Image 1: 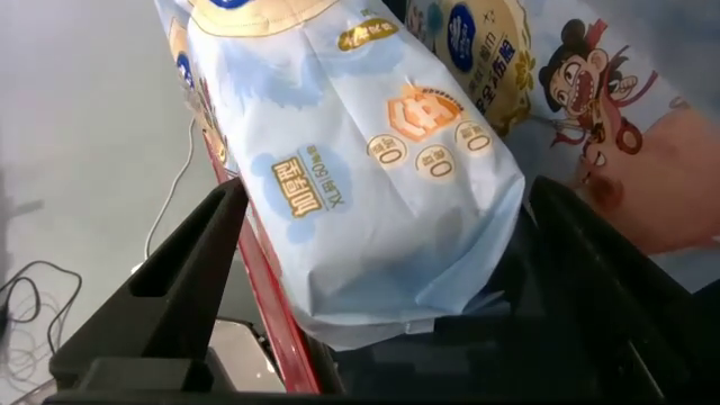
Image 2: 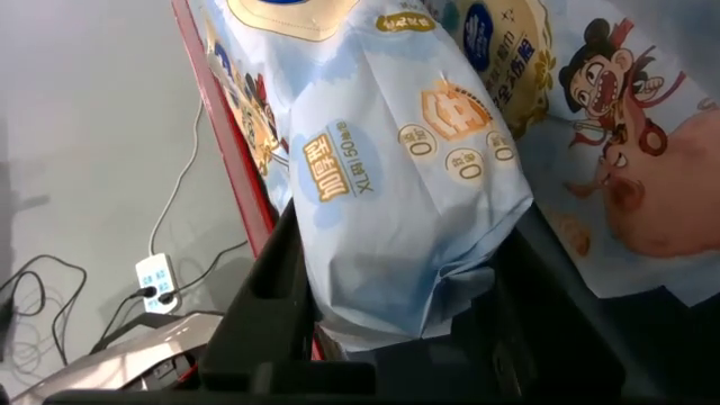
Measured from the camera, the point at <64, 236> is 114.5 cm away.
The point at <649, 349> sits 16.7 cm from the camera.
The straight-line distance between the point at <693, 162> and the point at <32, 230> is 153.0 cm.
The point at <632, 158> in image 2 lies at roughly 13.0 cm from the camera.
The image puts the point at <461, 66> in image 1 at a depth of 20.1 cm.
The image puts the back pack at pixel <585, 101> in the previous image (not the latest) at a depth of 13.4 cm.
